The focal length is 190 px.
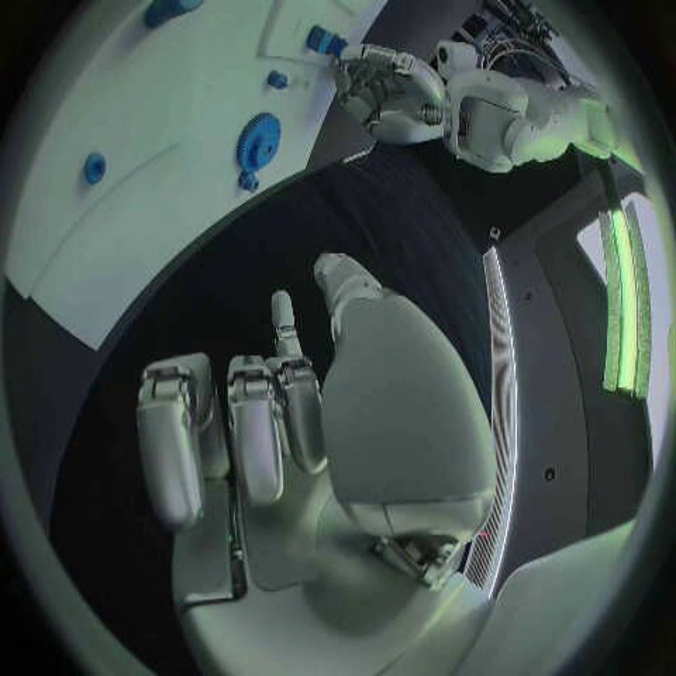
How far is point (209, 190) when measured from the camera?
0.496ft

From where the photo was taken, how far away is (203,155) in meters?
0.115

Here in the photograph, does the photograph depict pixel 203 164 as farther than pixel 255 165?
No

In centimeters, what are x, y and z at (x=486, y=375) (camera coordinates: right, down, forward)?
(150.8, 29.6, 148.5)

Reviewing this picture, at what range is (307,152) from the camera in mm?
264

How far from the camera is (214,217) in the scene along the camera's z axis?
0.613 feet

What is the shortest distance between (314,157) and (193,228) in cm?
24.9

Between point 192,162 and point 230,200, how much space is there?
0.084 meters

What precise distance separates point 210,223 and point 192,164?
0.265 ft

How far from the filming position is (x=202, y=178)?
13.1 centimetres

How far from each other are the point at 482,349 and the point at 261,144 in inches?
81.58

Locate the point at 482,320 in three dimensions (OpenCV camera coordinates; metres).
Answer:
(1.616, -0.150, 1.671)

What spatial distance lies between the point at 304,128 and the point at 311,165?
0.109 meters

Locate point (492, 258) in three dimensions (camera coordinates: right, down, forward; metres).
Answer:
(2.265, -0.904, 2.039)

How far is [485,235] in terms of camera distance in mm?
2050

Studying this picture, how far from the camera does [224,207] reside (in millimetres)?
192

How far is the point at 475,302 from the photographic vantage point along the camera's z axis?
1.634 meters

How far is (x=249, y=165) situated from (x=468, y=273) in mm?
2195

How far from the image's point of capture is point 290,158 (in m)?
0.239
